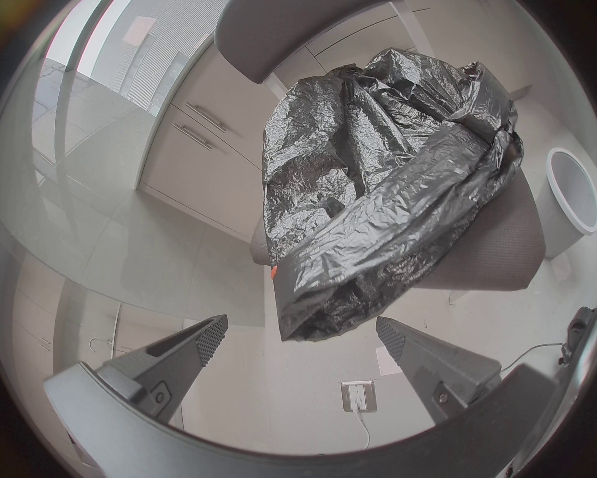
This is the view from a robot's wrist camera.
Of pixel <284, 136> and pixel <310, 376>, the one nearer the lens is pixel <284, 136>.
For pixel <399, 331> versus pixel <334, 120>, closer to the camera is pixel <399, 331>.
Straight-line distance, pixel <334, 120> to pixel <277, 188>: 110 mm.
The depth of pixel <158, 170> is 462 mm.
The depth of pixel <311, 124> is 176 mm.
